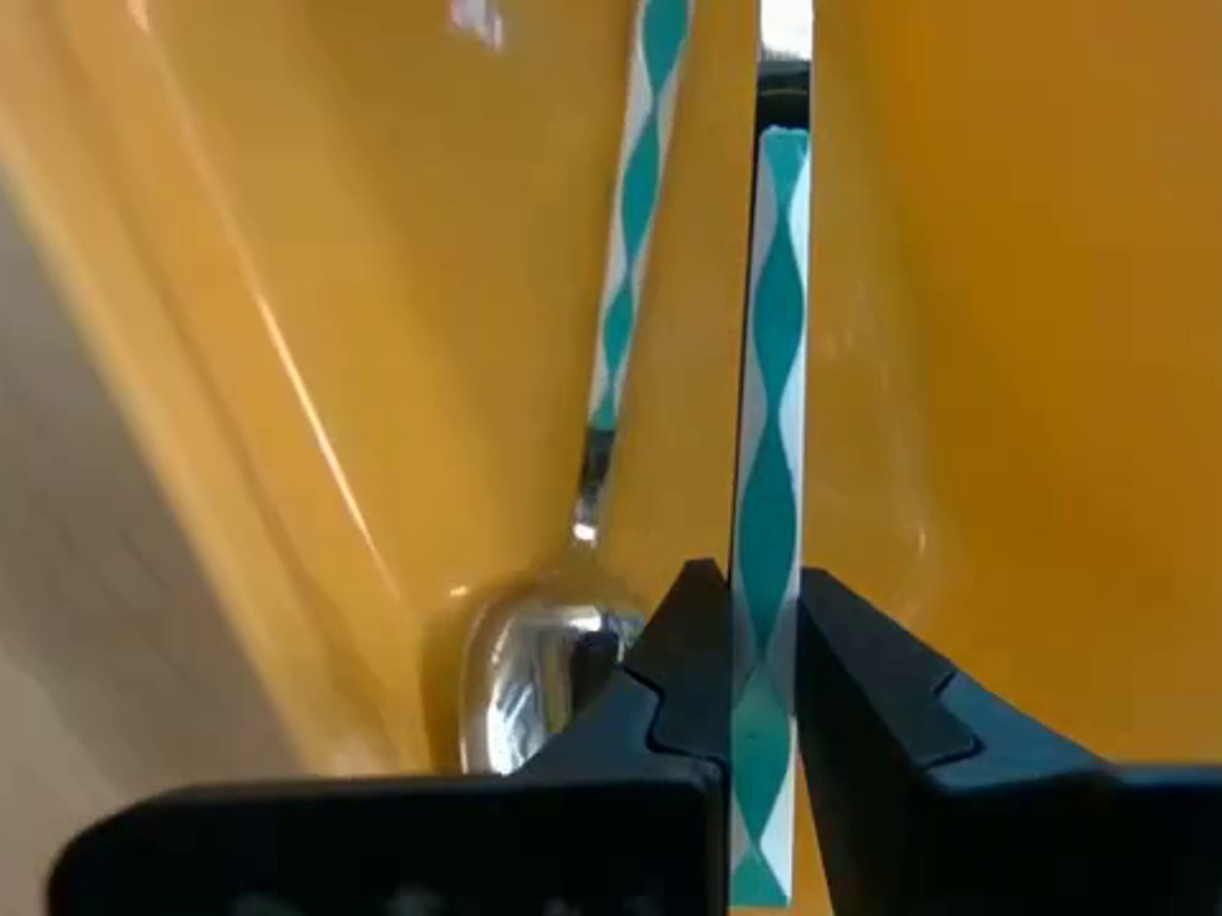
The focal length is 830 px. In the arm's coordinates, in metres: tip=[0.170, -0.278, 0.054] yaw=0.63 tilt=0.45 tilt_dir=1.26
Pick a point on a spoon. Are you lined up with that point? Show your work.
Spoon: pixel (558, 627)
Spot straight below the gripper: (644, 522)
Error right in the image ~ -0.018 m
Error up in the image ~ -0.018 m
Image right, in the arm's axes = (cos(yaw), sin(yaw)) = (cos(0.63), sin(0.63)) = (0.808, 0.589)
Image up, in the arm's axes = (-sin(yaw), cos(yaw)) = (-0.589, 0.808)
Move = error right * image right + error up * image up = -0.018 * (0.808, 0.589) + (-0.018) * (-0.589, 0.808) = (-0.004, -0.025) m
Goal = tip + move = (0.170, -0.278) + (-0.004, -0.025) = (0.166, -0.303) m
Length of the move = sqrt((-0.004)**2 + (-0.025)**2) = 0.025 m
Lined up (within 0.02 m)? 0.025 >= 0.02, so no
